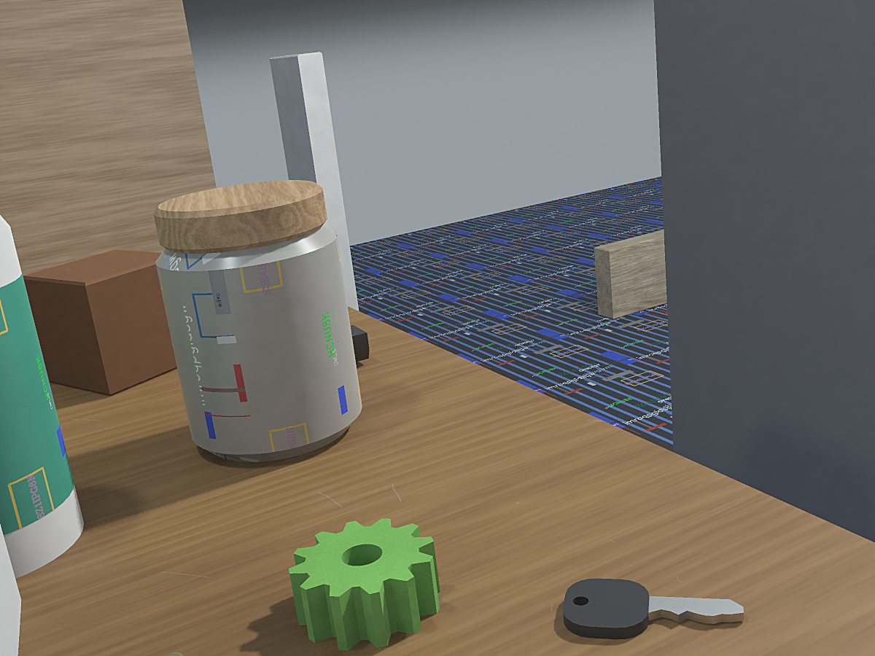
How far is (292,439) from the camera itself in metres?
0.349

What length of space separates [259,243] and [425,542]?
0.128 metres

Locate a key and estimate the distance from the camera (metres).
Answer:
(634,608), 0.237 metres

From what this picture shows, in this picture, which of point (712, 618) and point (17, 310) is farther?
point (17, 310)

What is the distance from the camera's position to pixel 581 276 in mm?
3880

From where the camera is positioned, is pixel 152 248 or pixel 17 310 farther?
pixel 152 248

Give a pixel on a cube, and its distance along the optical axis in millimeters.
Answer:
(102,321), 438 millimeters

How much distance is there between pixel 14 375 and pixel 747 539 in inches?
8.60

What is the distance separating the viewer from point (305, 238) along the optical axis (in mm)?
342

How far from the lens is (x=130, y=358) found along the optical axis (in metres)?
0.452

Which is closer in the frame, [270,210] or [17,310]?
[17,310]

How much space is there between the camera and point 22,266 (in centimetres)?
70.9

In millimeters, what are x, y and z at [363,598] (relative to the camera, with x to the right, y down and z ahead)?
(-18, 67, 238)

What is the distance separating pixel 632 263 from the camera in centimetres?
328.0

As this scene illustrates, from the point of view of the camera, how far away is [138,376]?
45.7 centimetres

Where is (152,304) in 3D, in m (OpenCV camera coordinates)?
(-0.136, -0.011, 0.459)

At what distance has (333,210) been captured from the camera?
2530 mm

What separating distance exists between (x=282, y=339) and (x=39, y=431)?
8.5 cm

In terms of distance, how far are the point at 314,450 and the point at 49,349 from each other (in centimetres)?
18.1
